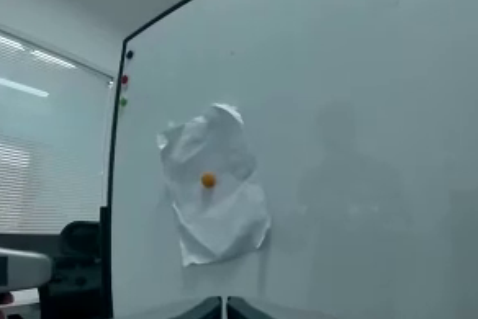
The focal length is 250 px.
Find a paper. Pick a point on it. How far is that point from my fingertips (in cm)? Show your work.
Where the fingertips would meet: at (207, 291), depth ≈ 10.7 cm
Paper: at (221, 220), depth ≈ 45.0 cm
Forward = object depth − fingertip depth = 45.0 − 10.7 = 34.3 cm
Right of the fingertips ≈ 0.6 cm
Down from the fingertips ≈ 2.8 cm
Total distance = √(forward² + right² + down²) = √(34.3² + 0.6² + 2.8²) = 34.4 cm
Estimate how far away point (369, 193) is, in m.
0.327
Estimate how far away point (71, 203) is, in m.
1.685
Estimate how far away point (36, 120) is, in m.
1.518
